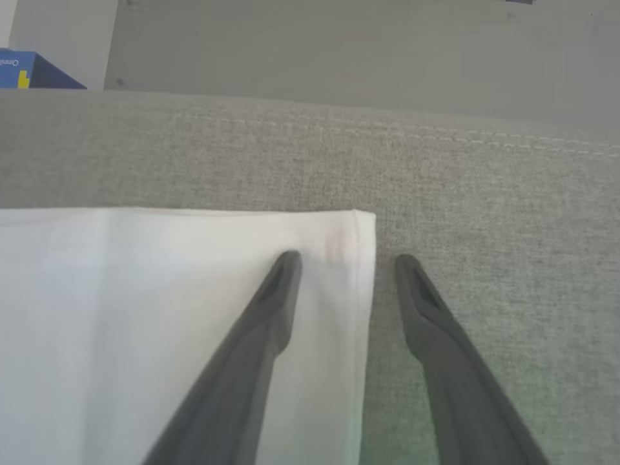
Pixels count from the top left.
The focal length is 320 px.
**Question:** how far away is pixel (551,93) from the camera in this shot
**Answer:** I'd estimate 43.4 cm.

**Question:** Estimate how far from the lens pixel (497,60) is.
**Answer:** That's 44.4 cm.

**Question:** What's the camera's distance to pixel (575,55)?
**Answer:** 43.8 cm or so.

**Question:** Straight-line distance, pixel (551,93) to pixel (490,57)?
**Answer:** approx 10.5 cm

